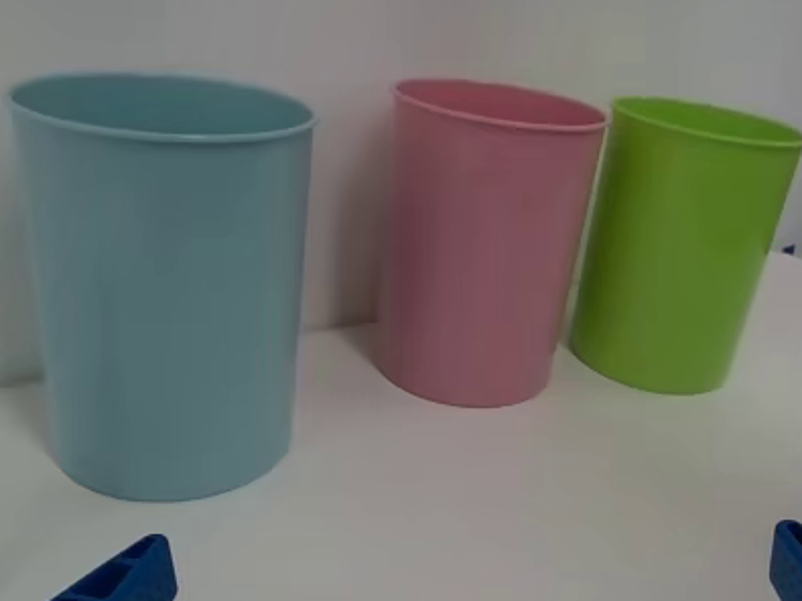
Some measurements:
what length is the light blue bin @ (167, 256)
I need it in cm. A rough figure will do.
26 cm

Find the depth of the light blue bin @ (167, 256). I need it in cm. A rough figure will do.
41 cm

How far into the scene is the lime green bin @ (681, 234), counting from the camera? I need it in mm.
627 mm

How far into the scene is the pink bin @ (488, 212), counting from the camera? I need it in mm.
553 mm

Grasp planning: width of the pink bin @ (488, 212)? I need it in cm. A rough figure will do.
14 cm

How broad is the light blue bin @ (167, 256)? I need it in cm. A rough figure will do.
14 cm

